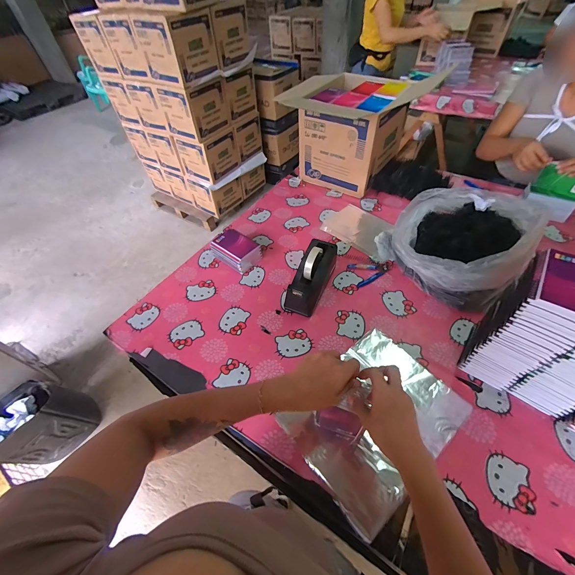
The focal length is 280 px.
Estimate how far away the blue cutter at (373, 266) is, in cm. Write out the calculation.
Edge pixels: (347, 269), (392, 263)
Actual size across the view ≈ 13.2 cm
Size in the image = √((392 - 347)² + (269 - 263)²) = 45 px
Depth = focal length · actual size / size in the image = 280 · 13.2 / 45 = 82.1 cm
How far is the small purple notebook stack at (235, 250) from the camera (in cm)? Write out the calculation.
Edge pixels: (215, 237), (257, 263)
Actual size across the view ≈ 15.1 cm
Size in the image = √((257 - 215)² + (263 - 237)²) = 49 px
Depth = focal length · actual size / size in the image = 280 · 15.1 / 49 = 86.3 cm
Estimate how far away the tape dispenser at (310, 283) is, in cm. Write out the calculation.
Edge pixels: (328, 242), (294, 313)
Actual size across the view ≈ 21.0 cm
Size in the image = √((328 - 294)² + (313 - 242)²) = 79 px
Depth = focal length · actual size / size in the image = 280 · 21.0 / 79 = 74.4 cm
